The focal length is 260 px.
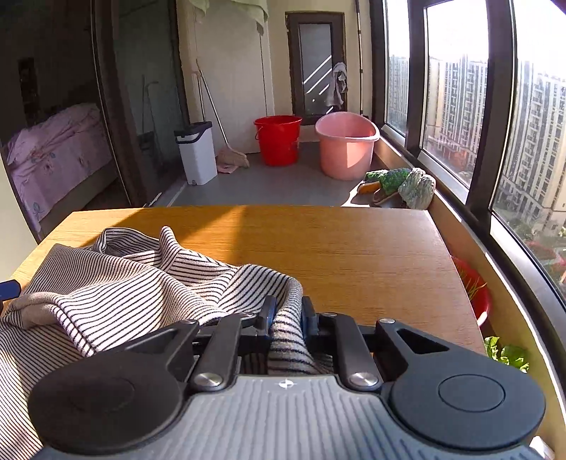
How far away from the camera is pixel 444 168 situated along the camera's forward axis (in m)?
1.08

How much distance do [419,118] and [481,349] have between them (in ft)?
4.72

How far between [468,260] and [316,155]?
1440 mm

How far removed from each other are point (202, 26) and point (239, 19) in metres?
0.29

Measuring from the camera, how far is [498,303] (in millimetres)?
553

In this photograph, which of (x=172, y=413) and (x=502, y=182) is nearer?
(x=172, y=413)

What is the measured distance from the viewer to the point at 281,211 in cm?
30.4

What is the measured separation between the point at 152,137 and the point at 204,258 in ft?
6.43

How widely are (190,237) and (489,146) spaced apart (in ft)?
2.99

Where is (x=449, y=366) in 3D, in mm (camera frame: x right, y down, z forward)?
(46, 36, 57)

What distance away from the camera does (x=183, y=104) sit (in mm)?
1765

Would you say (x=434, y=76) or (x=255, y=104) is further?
(x=255, y=104)

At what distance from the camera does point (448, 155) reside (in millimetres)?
1045

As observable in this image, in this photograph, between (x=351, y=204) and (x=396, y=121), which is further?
(x=396, y=121)

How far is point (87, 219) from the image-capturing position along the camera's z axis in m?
0.34

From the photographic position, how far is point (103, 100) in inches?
37.41

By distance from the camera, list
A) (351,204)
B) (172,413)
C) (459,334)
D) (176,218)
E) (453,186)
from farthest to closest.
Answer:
(351,204) → (453,186) → (176,218) → (459,334) → (172,413)

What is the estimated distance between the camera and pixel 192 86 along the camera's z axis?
5.486ft

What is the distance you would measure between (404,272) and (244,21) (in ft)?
6.77

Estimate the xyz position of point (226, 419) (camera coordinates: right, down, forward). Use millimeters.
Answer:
(-14, 40, 48)

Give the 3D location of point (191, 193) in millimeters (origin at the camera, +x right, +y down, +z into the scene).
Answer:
(-606, -295, 1584)

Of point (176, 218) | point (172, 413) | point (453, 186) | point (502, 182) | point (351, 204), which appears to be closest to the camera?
point (172, 413)

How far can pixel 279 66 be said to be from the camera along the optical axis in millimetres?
1687
